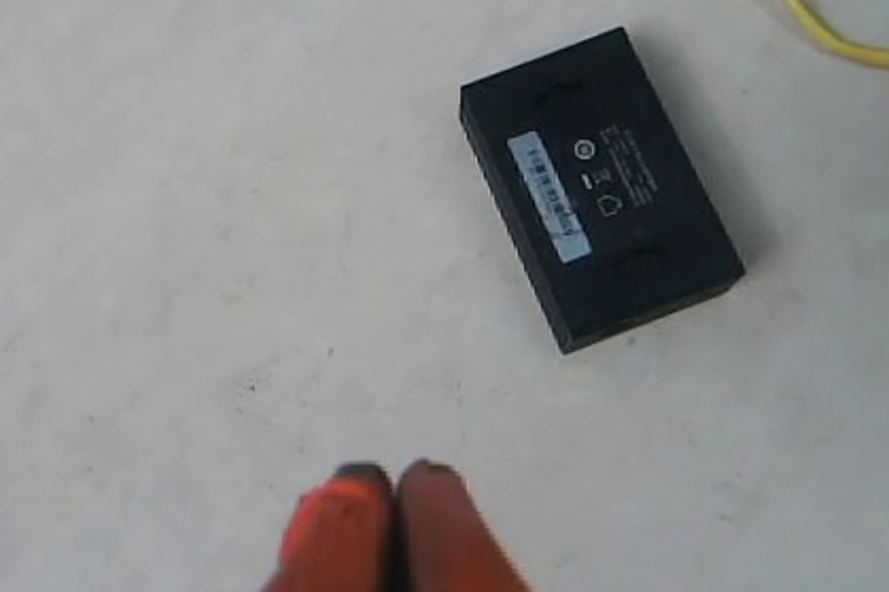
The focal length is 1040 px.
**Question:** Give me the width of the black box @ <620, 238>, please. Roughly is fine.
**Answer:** Something like 5 cm.

